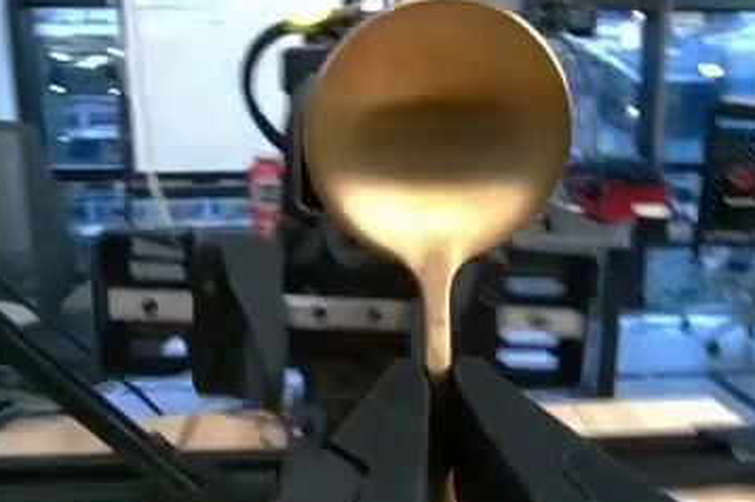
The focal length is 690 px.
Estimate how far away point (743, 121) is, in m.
2.00
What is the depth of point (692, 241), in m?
2.14
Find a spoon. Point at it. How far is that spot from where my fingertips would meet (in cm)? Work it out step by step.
Where the fingertips would meet: pixel (440, 388), depth ≈ 10.9 cm
Spoon: pixel (437, 117), depth ≈ 10.8 cm
Ahead = object depth − fingertip depth = 10.8 − 10.9 = -0.1 cm
Right of the fingertips ≈ -0.1 cm
Down from the fingertips ≈ -4.3 cm
Distance = √(ahead² + right² + down²) = √((-0.1)² + (-0.1)² + (-4.3)²) = 4.3 cm
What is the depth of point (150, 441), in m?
0.54
